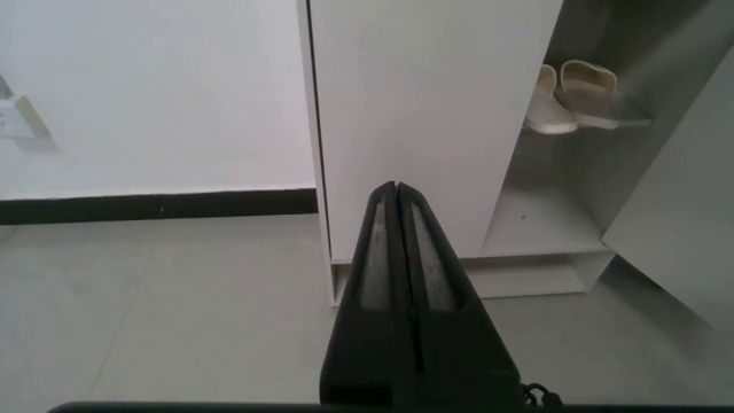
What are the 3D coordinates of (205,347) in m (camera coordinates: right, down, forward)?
(-0.321, 0.272, 0.752)

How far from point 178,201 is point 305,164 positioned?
0.340m

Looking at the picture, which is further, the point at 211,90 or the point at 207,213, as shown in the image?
the point at 207,213

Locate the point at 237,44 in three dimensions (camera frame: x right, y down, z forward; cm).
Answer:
(-24.2, -31.5, 70.8)

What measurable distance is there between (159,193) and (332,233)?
551 millimetres

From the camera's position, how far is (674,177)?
0.587m

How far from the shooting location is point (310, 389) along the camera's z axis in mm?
698

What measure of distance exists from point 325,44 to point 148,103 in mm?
543

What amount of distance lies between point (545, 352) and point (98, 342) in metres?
0.901

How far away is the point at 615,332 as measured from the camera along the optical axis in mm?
775

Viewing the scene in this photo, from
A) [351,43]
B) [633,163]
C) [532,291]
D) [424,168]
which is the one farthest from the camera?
[532,291]

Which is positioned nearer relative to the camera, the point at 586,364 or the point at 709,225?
the point at 709,225

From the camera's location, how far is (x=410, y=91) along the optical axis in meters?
0.465

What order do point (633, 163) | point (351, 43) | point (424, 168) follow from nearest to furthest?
1. point (351, 43)
2. point (424, 168)
3. point (633, 163)

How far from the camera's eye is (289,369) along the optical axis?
0.723m

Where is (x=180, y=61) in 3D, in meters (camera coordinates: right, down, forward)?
(-0.358, -0.289, 0.724)

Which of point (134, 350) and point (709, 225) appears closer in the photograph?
point (709, 225)

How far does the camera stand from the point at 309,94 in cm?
45.1

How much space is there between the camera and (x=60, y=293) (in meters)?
0.835

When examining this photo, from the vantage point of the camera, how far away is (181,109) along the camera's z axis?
791mm

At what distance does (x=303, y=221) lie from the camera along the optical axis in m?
0.972

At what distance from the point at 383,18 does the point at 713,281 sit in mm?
646

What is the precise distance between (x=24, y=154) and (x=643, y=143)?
1.260m
